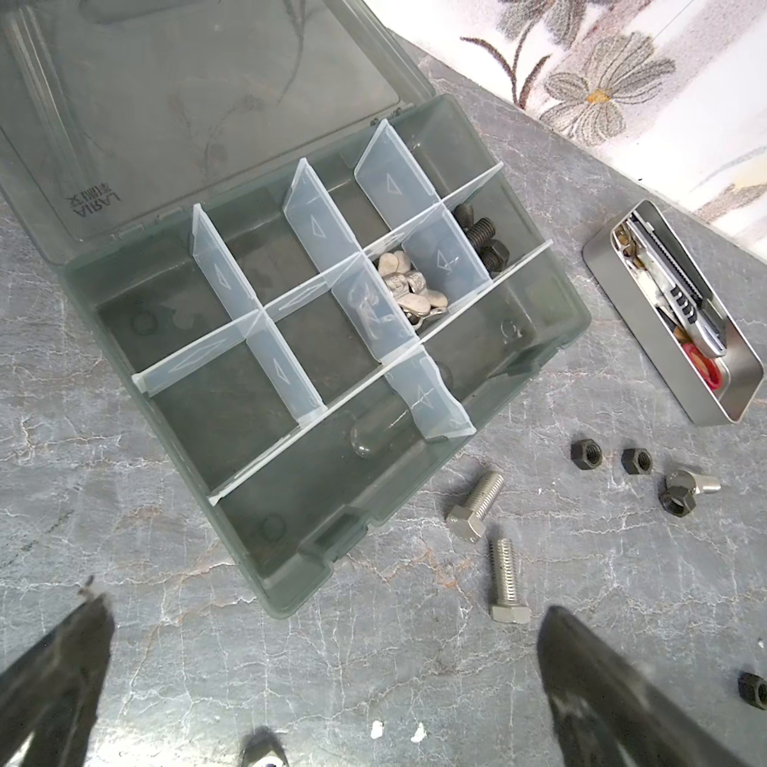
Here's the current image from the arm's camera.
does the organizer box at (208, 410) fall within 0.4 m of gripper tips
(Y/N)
Y
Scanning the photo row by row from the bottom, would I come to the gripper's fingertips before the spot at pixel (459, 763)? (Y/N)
N
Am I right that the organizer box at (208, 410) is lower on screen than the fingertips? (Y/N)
N
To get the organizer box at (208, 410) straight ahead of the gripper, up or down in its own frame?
down
